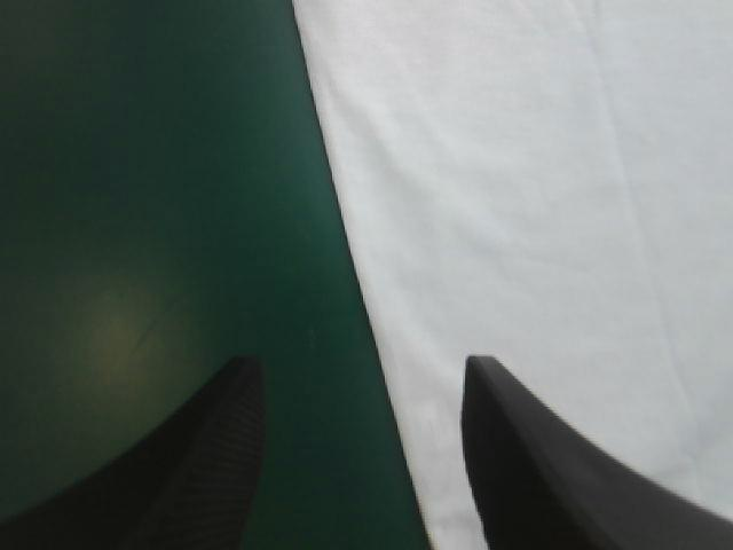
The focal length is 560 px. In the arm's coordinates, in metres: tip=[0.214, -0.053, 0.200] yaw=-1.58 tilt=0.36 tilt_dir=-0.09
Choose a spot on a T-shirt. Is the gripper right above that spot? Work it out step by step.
T-shirt: at (549, 172)
Going straight down, the gripper lands at: (356, 316)
Error right in the picture ≈ 0.085 m
Error up in the picture ≈ 0.061 m
Picture right, in the arm's axes = (cos(yaw), sin(yaw)) = (cos(-1.58), sin(-1.58)) = (-0.009, -1.000)
Picture up, in the arm's axes = (-sin(yaw), cos(yaw)) = (1.000, -0.009)
Move = error right · picture right + error up · picture up = 0.085 · (-0.009, -1.000) + 0.061 · (1.000, -0.009) = (0.060, -0.086) m
New position = tip + move = (0.214, -0.053) + (0.060, -0.086) = (0.274, -0.139) m
Distance to move = √(0.060² + (-0.086)²) = 0.105 m
Lined up (within 0.02 m)? 0.105 ≥ 0.02, so no
